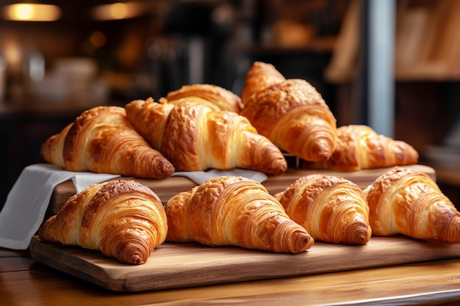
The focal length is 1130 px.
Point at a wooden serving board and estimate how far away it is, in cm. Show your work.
Pixel: (270, 182)
Opposite edges: (53, 197), (432, 170)
Apparent span = √((432 − 53)² + (197 − 170)²) = 380 px
True span ≈ 33.1 cm
Distance = focal length × true span ÷ apparent span = 1130 × 33.1 ÷ 380 = 98.4 cm
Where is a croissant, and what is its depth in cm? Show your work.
Pixel: (204, 138)
Opposite edges: (126, 113), (285, 161)
Apparent span = √((285 − 126)² + (161 − 113)²) = 166 px
True span ≈ 14.9 cm
Distance = focal length × true span ÷ apparent span = 1130 × 14.9 ÷ 166 = 101.4 cm
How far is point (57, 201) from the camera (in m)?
0.97
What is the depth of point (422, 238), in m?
0.94
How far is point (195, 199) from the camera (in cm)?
90.2
